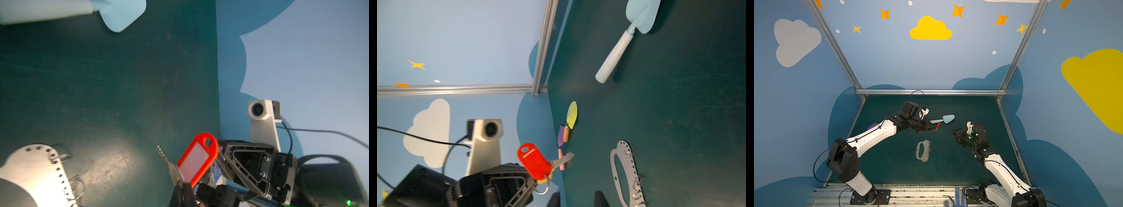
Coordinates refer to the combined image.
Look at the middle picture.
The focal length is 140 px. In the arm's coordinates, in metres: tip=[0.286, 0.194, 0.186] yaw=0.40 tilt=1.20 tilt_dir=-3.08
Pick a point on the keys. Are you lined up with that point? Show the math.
Keys: pixel (534, 165)
Where the gripper would land, going straight down: (719, 153)
Gap right in the image ≈ -0.085 m
Gap up in the image ≈ -0.014 m
Image right, in the arm's axes = (cos(yaw), sin(yaw)) = (cos(0.40), sin(0.40)) = (0.921, 0.389)
Image up, in the arm's axes = (-sin(yaw), cos(yaw)) = (-0.389, 0.921)
Move = gap right · image right + gap up · image up = -0.085 · (0.921, 0.389) + (-0.014) · (-0.389, 0.921) = (-0.073, -0.046) m
Target = tip + move = (0.286, 0.194) + (-0.073, -0.046) = (0.213, 0.148) m
Length of the move = √((-0.073)² + (-0.046)²) = 0.086 m
Lined up (within 0.02 m)? 0.086 ≥ 0.02, so no
